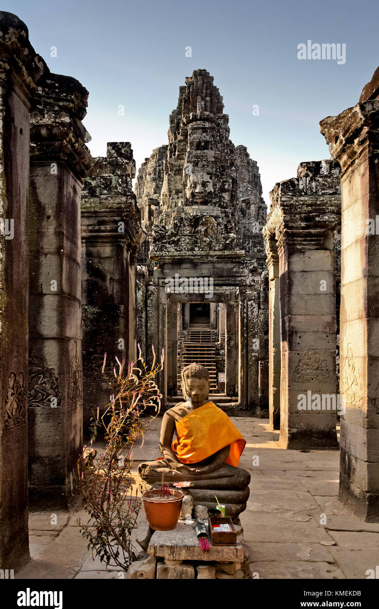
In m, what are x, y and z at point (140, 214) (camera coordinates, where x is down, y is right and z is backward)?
(-1.80, -0.98, -9.31)

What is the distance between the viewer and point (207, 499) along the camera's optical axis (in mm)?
3520

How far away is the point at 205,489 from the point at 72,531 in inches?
52.9

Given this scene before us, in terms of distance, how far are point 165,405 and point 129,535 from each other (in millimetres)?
7929

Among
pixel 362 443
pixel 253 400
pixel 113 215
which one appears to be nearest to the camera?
pixel 362 443

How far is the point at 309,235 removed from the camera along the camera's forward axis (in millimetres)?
7629

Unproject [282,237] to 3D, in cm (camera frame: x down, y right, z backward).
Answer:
(-114, 157, -788)

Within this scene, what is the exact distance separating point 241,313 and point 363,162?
689 cm

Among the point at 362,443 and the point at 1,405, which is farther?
the point at 362,443

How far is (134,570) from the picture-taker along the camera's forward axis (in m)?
2.77

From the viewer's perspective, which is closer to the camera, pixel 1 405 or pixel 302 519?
pixel 1 405

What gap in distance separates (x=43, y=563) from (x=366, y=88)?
539 centimetres

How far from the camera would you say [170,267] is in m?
11.4

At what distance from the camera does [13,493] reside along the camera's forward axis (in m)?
3.13

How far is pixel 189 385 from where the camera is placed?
368 centimetres

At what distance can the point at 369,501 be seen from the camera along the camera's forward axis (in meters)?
4.23

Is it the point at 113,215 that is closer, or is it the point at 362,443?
the point at 362,443

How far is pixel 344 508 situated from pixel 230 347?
25.5 feet

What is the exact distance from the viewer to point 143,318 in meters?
11.2

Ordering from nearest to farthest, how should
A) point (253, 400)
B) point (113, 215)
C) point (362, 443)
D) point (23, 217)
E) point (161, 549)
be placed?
point (161, 549), point (23, 217), point (362, 443), point (113, 215), point (253, 400)

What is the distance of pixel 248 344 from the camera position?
10989 mm

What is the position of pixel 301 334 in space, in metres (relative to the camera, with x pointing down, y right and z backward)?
(0.49, 1.83, -7.53)
